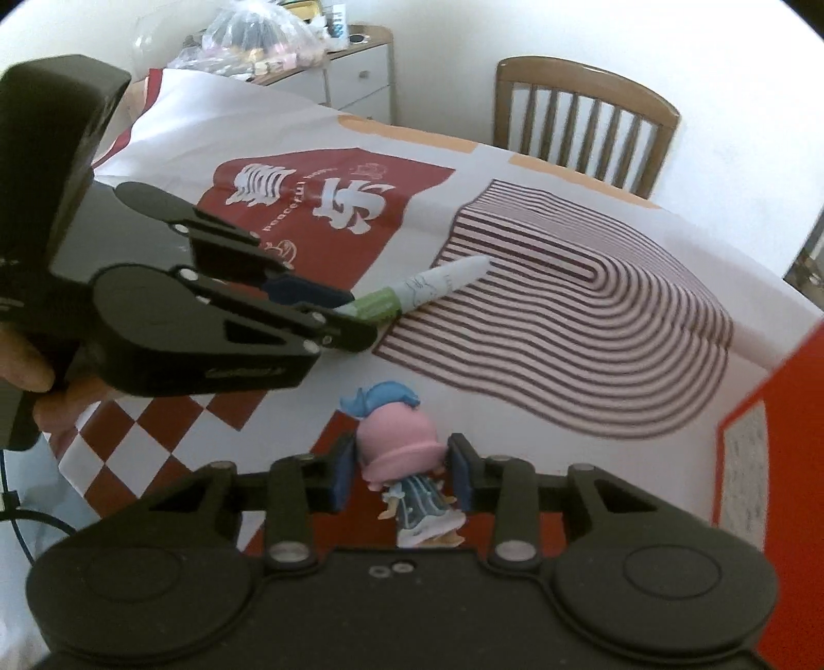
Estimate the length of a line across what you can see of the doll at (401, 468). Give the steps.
Physical size ≈ 2.9 cm
Opposite edges: (365, 480), (444, 456)
Size in the image = √((444 − 365)² + (480 − 456)²) = 83 px
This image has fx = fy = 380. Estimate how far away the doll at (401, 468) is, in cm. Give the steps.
Depth = focal length × physical size ÷ size in the image = 380 × 2.9 ÷ 83 = 13.3 cm
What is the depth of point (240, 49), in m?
0.51
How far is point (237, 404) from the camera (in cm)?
19.3
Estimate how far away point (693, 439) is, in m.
0.17
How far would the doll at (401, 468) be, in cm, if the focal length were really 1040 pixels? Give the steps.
Depth = focal length × physical size ÷ size in the image = 1040 × 2.9 ÷ 83 = 36.3 cm
